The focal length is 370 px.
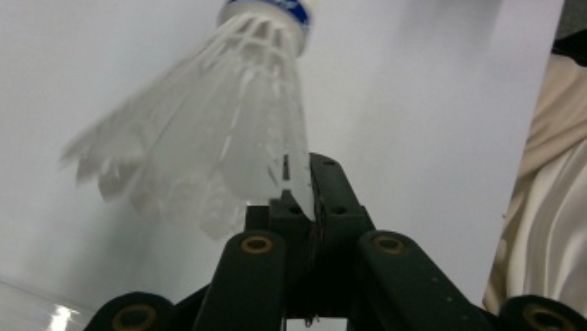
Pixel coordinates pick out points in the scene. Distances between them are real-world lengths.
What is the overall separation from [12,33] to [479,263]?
375mm

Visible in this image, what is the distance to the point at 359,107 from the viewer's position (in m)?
0.277

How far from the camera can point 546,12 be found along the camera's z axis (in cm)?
30.6

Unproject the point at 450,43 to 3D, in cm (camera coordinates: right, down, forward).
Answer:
(11.8, -9.2, 29.3)

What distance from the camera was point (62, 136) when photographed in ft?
0.825

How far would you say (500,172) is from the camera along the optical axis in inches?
11.04

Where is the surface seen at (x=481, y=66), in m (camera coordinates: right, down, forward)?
(0.141, -0.075, 0.292)

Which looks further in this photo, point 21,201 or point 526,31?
point 526,31

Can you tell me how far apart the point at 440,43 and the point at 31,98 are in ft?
0.997

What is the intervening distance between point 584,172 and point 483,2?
159 mm

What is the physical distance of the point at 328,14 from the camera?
28.7 cm

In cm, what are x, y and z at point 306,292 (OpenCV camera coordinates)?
(0.3, 2.8, 8.2)

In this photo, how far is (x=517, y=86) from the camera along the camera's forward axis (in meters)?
0.293

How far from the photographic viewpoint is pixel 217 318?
2.14 inches

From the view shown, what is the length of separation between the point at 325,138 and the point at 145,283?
160 millimetres

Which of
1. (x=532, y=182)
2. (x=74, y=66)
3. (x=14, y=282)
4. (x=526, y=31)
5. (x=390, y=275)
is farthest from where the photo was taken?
(x=532, y=182)

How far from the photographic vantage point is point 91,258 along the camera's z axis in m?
0.240

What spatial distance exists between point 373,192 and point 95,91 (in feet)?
0.696

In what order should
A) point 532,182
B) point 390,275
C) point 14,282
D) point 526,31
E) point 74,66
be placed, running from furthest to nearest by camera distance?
1. point 532,182
2. point 526,31
3. point 74,66
4. point 14,282
5. point 390,275

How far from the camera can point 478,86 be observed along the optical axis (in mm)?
289

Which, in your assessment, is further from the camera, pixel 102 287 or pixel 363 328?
pixel 102 287

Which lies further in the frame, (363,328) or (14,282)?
(14,282)
